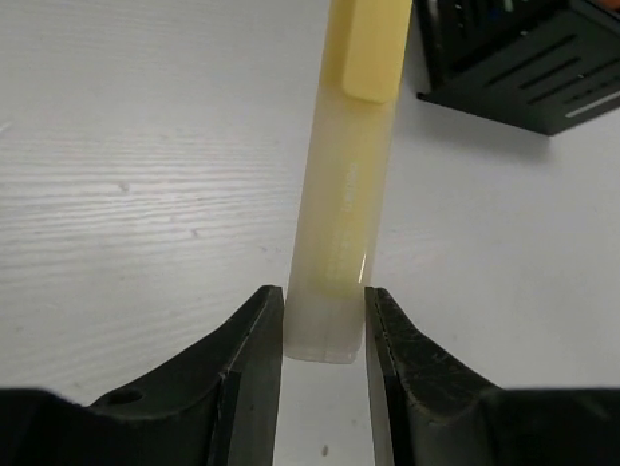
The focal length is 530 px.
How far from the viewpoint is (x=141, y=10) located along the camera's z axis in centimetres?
28.7

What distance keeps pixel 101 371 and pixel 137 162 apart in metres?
0.10

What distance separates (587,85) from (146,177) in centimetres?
34.5

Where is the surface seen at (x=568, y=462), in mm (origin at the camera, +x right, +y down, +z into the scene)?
(16, 14, 30)

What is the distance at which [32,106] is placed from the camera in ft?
0.80

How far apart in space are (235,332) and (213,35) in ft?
0.81

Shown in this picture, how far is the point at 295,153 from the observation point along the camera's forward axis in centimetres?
32.1

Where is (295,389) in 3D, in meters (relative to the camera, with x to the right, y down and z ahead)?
(-0.008, 0.084, 0.281)

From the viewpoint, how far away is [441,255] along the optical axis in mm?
373

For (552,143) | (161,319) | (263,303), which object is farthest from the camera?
(552,143)

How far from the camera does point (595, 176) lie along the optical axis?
54.1 centimetres

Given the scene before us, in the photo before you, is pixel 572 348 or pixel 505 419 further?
pixel 572 348

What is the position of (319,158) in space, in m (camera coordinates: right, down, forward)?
(0.003, -0.021, 0.145)

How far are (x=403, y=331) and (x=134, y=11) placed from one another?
254 millimetres

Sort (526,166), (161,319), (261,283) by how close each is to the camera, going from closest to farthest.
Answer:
1. (161,319)
2. (261,283)
3. (526,166)

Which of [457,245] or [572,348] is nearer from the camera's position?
[457,245]

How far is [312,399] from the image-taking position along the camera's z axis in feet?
0.94

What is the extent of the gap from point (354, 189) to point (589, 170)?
1.601ft

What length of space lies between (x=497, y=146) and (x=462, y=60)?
100mm

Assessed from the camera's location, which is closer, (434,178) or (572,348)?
(434,178)

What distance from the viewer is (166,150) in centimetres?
27.6

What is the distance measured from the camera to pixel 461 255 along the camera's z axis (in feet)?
1.26

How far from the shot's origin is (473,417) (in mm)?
37
